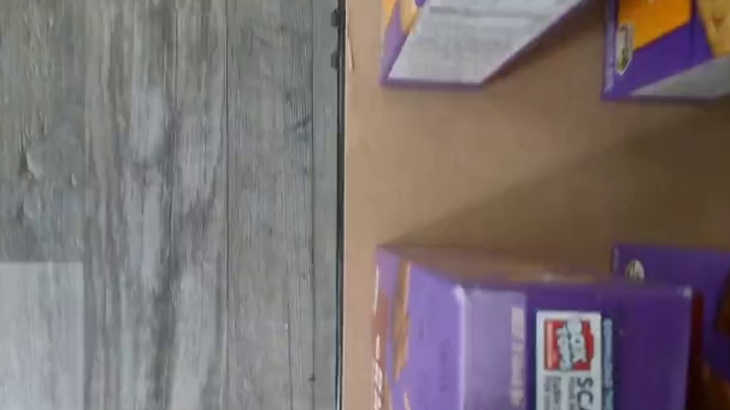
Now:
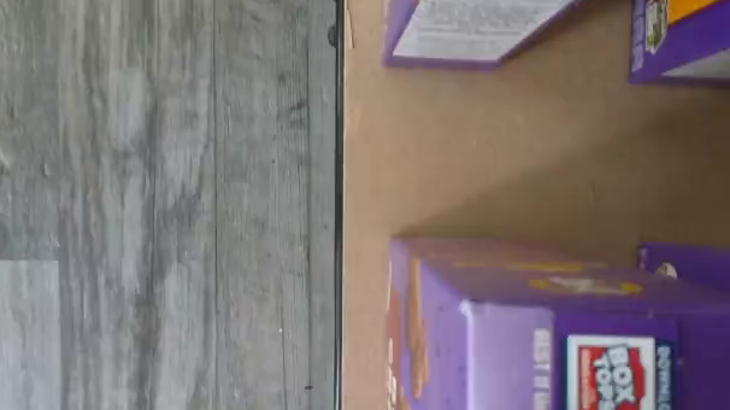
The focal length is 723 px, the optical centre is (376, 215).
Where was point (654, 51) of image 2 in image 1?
[622, 73]
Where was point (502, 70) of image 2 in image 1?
[487, 90]
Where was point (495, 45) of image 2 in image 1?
[478, 69]
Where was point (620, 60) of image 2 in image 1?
[595, 80]
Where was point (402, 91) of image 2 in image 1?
[397, 108]
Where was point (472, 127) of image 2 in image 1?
[460, 141]
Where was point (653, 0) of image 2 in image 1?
[621, 28]
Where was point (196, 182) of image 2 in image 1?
[210, 191]
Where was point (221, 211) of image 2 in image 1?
[232, 217]
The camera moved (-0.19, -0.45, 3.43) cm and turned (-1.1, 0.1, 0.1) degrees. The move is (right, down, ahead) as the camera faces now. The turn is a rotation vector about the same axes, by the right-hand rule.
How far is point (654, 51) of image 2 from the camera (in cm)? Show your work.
Match in image 1: (622, 73)
Lens distortion: small
Corrected for the turn = (622, 73) rotated by (1.1, -0.1, -0.1) degrees = (621, 58)
Disparity in x = 621 - 654 = -33 px
Pixels from centre = 621 - 376 = 245 px
Depth = (focal length × move right - pixels from centre × move ahead) / disparity = (723 × (-0.19) - 245 × 3.43) / (-33) = (-137.37 - 840.35) / (-33) = -977.72 / (-33) = 29.6 cm
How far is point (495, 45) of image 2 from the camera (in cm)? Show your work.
Match in image 1: (478, 69)
Lens distortion: small
Corrected for the turn = (478, 69) rotated by (1.1, -0.1, -0.1) degrees = (477, 54)
Disparity in x = 477 - 495 = -18 px
Pixels from centre = 477 - 376 = 101 px
Depth = (focal length × move right - pixels from centre × move ahead) / disparity = (723 × (-0.19) - 101 × 3.43) / (-18) = (-137.37 - 346.43) / (-18) = -483.8 / (-18) = 26.9 cm
